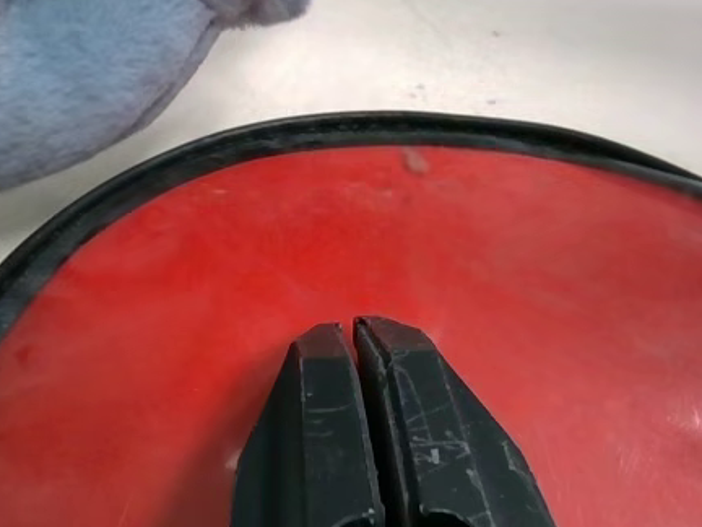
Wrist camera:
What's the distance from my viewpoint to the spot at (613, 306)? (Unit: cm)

It's about 12.4 cm away.

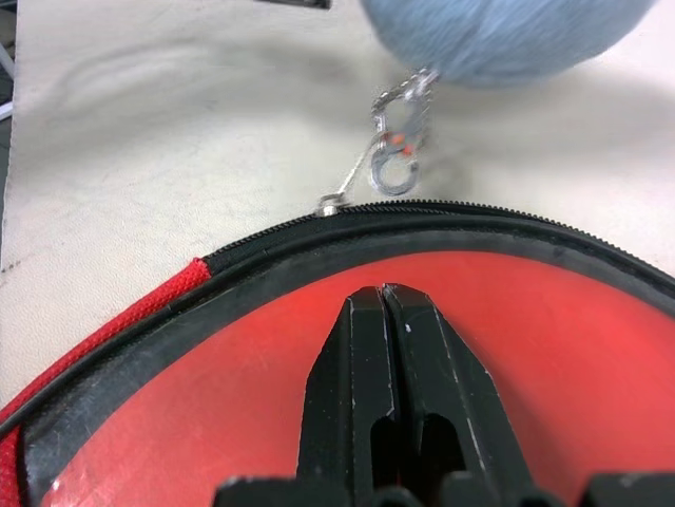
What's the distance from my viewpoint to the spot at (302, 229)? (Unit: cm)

It's about 11.2 cm away.

